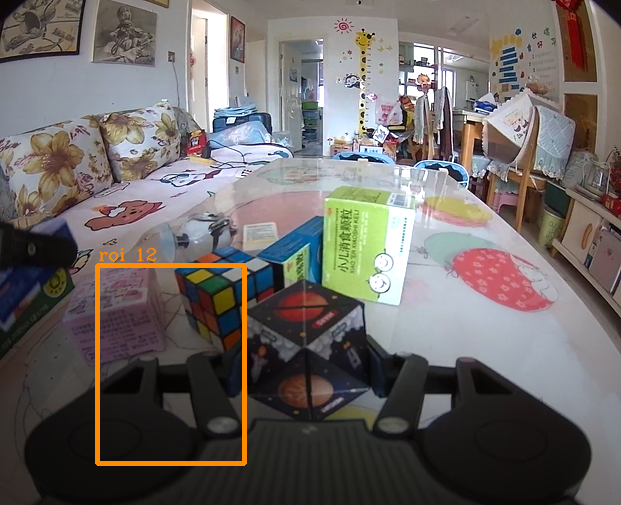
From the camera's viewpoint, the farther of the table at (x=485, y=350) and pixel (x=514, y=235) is pixel (x=514, y=235).
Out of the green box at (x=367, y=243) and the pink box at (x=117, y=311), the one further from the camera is the green box.
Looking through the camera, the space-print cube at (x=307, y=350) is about 0.098 metres away.
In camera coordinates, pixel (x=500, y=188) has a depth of 1.744 metres.
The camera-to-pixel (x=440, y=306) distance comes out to 0.232 metres.
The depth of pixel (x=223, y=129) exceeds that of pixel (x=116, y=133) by 0.777 metres.
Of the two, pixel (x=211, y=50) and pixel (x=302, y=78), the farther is pixel (x=302, y=78).
